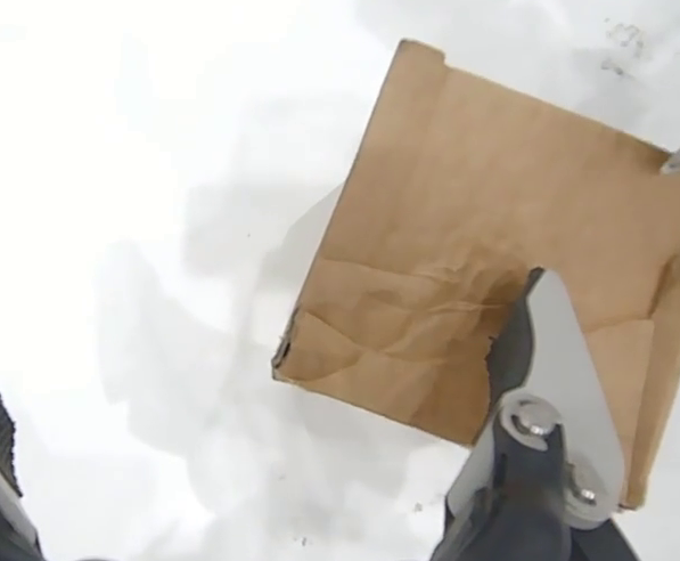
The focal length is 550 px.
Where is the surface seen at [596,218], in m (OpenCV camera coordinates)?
(0.055, -0.014, 0.127)

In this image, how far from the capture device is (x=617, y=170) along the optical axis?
0.126 meters

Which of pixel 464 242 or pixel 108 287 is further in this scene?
pixel 108 287

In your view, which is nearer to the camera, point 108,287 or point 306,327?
point 306,327

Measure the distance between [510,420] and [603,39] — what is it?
197 millimetres

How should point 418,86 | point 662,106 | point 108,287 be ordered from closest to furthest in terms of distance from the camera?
point 418,86, point 108,287, point 662,106

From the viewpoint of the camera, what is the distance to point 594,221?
0.418ft

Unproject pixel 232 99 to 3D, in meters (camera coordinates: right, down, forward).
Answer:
(-0.042, -0.071, 0.210)

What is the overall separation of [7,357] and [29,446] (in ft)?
0.111

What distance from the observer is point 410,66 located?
0.118 meters

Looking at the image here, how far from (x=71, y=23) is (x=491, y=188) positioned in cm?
18.6

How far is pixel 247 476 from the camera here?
0.642 feet

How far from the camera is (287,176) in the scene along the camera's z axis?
209 mm

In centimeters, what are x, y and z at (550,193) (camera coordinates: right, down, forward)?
(4.5, -1.9, 12.5)

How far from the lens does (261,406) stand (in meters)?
0.199

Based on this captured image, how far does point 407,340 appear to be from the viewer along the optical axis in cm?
12.6

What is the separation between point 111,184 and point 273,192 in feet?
0.209

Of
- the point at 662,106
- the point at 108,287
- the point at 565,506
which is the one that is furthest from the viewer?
the point at 662,106

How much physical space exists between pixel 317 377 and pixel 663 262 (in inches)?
3.22

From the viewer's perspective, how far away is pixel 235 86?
210mm

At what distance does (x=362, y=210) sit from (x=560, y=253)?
4.4cm

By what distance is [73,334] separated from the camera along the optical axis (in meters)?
0.193

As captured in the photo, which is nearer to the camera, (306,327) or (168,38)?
(306,327)
